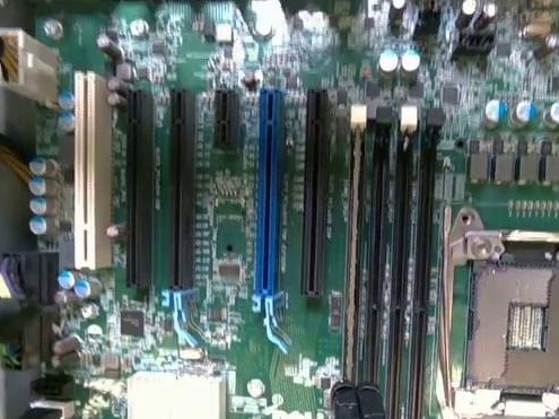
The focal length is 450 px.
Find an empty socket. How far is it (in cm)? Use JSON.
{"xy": [533, 325], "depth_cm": 19.5}
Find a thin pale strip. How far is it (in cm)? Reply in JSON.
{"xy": [352, 217], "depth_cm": 19.7}
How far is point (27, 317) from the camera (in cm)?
16.5
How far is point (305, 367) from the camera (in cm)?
20.7
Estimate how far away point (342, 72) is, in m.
0.197
